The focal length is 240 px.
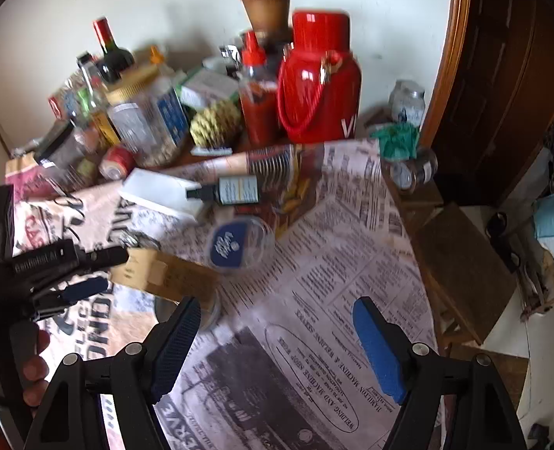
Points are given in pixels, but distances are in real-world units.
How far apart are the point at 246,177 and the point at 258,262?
0.09m

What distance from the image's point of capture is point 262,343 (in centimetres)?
20.2

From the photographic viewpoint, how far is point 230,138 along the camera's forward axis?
1.122 feet

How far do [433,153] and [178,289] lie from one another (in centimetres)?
69.2

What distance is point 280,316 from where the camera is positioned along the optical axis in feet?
0.70

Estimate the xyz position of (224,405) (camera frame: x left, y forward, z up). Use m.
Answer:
(0.048, 0.170, -0.163)

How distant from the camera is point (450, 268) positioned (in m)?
0.48

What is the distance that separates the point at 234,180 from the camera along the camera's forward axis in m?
0.26

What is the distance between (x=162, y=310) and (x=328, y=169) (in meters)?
0.26

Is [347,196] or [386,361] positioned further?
[347,196]

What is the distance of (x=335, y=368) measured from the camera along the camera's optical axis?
182 millimetres

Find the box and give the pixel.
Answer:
(165,271)

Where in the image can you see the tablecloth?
[320, 293]

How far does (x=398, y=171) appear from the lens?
552mm

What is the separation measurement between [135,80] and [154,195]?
175mm

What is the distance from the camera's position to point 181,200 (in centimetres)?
28.3

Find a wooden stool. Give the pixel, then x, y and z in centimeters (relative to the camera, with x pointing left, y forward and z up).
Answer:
[460, 262], at (-47.9, 48.5, -8.9)

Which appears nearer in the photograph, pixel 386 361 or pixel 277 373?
pixel 386 361

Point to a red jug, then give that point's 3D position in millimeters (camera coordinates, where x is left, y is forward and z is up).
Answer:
[316,79], at (-43, 226, 160)

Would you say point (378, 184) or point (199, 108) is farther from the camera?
point (199, 108)

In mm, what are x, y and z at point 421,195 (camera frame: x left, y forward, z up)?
(-415, 601, 92)

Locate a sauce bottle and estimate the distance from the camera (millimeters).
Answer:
[257,95], 297 millimeters
